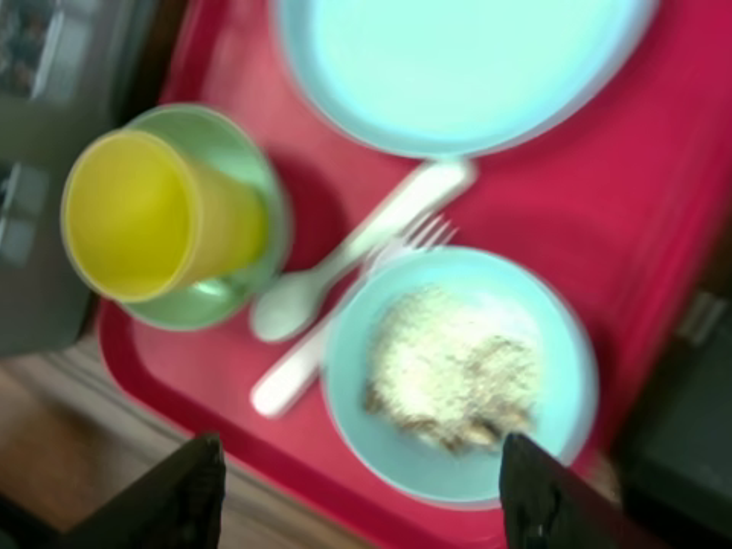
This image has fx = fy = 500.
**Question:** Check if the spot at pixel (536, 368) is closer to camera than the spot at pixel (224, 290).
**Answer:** yep

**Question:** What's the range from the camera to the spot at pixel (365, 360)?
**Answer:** 10.2 inches

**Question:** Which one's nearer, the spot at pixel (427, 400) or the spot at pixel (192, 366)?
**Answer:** the spot at pixel (427, 400)

